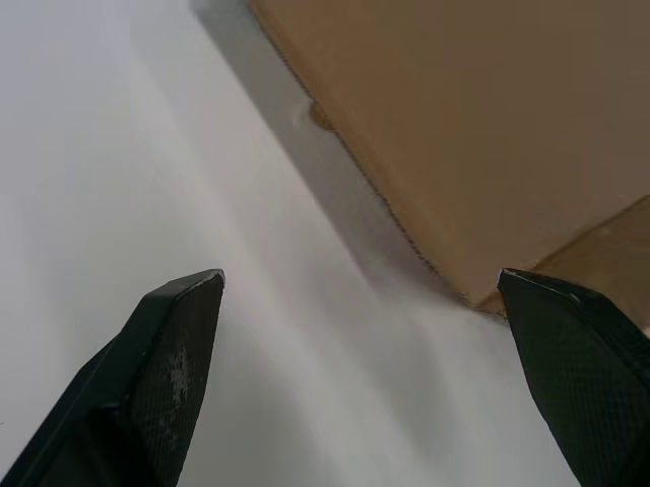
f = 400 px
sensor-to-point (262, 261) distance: 14.5 centimeters
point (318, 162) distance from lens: 16.2 centimeters
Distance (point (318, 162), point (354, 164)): 1.5 centimeters
